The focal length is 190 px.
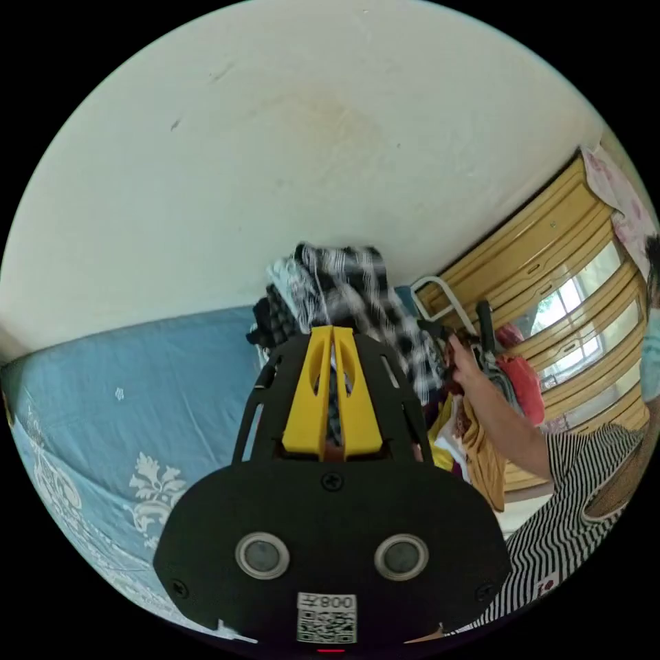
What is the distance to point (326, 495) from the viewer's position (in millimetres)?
43

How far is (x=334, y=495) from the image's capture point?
0.044 meters

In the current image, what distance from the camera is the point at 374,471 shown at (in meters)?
0.049
